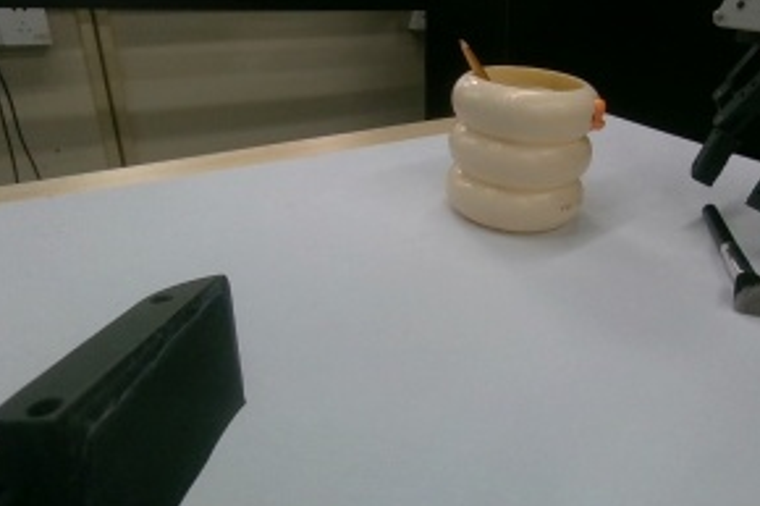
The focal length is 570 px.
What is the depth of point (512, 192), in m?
0.385
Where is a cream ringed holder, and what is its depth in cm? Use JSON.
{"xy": [517, 150], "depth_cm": 37.0}
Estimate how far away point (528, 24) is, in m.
1.558
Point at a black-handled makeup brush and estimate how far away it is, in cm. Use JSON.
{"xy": [724, 247], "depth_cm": 39.0}
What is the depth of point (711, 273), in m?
0.371
